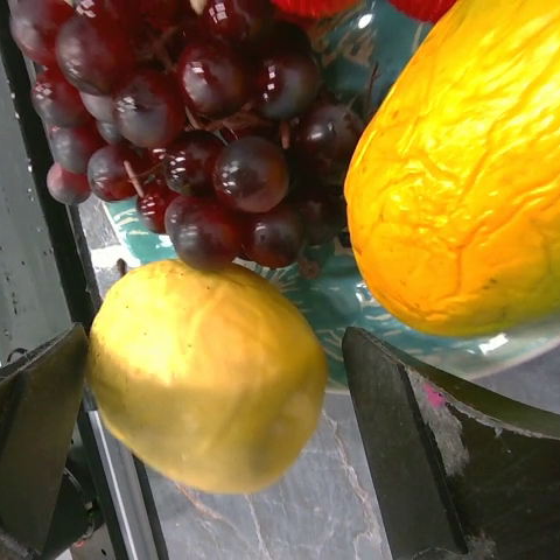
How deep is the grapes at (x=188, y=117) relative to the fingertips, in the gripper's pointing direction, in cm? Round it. 4
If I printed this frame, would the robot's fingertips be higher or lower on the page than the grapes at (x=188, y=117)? lower
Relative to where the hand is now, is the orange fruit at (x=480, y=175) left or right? right
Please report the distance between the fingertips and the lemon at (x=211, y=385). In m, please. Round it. 0.03
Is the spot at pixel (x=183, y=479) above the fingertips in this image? no
